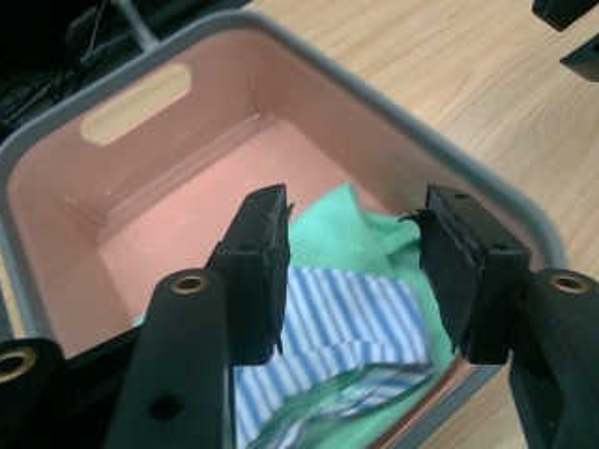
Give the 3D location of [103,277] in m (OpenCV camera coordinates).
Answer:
(-0.132, 0.036, 0.284)

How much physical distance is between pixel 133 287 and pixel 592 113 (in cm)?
34.3

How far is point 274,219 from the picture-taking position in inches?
3.76

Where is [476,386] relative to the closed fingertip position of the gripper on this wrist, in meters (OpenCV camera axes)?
(0.040, 0.051, 0.018)

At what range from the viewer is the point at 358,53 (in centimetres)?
36.2

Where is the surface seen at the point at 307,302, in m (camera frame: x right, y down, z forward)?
(0.005, 0.043, 0.224)

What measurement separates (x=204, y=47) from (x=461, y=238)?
256 millimetres

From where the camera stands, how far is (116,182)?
310mm

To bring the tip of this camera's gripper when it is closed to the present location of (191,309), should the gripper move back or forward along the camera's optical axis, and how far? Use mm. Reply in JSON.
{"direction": "back", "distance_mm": 42}

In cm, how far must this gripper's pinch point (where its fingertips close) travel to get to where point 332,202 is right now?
13.2

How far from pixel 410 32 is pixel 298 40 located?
0.166 m

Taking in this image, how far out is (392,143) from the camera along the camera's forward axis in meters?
0.214

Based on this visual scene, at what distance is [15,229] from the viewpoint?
0.227m

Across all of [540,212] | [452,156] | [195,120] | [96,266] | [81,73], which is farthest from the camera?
[81,73]

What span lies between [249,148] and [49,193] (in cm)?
14.0

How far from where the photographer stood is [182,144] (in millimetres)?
321

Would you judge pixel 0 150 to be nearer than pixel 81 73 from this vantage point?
Yes

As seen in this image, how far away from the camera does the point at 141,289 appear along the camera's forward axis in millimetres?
282

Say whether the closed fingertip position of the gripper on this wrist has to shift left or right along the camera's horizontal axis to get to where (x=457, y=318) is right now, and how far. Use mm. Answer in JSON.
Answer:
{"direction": "right", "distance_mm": 17}

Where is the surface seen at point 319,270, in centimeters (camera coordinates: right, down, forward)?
(1.2, 2.6, 23.0)

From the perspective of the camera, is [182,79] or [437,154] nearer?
[437,154]

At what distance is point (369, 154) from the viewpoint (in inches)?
9.62

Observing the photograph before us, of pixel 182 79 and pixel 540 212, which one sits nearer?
pixel 540 212

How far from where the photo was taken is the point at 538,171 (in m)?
0.260

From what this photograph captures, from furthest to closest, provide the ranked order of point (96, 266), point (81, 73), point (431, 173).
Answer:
point (81, 73) → point (96, 266) → point (431, 173)

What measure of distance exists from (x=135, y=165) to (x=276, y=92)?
119mm

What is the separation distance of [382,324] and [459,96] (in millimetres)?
200
